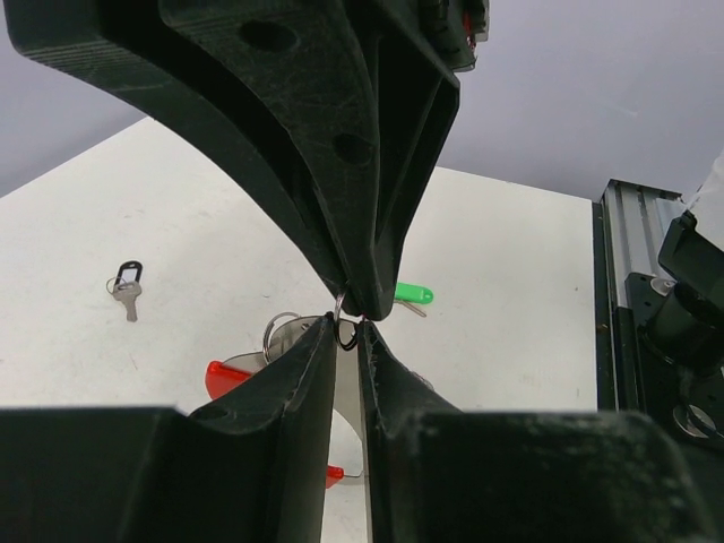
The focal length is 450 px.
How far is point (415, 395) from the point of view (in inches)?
3.29

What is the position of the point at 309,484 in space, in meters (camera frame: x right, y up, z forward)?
(-0.010, -0.043, 0.092)

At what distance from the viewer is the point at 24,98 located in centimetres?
56.1

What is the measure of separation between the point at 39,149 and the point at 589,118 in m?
0.746

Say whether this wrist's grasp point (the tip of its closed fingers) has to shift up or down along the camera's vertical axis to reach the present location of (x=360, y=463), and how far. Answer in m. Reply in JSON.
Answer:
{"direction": "down", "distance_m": 0.119}

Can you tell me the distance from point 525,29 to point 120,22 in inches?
23.93

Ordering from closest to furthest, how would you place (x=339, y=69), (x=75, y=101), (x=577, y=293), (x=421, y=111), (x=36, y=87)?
(x=339, y=69), (x=421, y=111), (x=577, y=293), (x=36, y=87), (x=75, y=101)

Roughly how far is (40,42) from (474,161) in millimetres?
673

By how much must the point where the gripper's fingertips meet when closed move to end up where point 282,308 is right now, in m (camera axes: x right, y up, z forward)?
(-0.070, -0.014, 0.284)

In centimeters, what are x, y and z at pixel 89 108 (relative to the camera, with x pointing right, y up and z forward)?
(-40.0, 25.0, 65.2)

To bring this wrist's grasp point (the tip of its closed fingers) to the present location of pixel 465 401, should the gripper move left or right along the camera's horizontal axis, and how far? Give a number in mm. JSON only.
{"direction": "right", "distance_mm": 92}

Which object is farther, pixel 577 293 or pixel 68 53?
pixel 577 293

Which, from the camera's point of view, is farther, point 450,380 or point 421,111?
point 450,380

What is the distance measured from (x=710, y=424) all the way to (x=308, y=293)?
1.183ft

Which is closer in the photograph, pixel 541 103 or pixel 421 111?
pixel 421 111

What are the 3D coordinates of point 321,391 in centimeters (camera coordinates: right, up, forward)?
(-1.0, -3.0, 11.4)

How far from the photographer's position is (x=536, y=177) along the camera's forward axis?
66.6cm

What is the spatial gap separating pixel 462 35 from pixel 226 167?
6.6 centimetres

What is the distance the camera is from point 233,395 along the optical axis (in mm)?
85

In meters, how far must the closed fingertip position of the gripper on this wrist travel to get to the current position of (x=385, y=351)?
0.039

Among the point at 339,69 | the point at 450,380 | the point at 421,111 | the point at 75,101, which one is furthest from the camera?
the point at 75,101

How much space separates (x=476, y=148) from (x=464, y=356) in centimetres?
38.8

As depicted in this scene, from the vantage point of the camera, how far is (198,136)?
0.309 feet

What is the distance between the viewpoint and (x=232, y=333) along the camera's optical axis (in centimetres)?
40.8

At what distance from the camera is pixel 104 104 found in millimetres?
672

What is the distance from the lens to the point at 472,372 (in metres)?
0.386

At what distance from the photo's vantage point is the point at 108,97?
67.5 centimetres
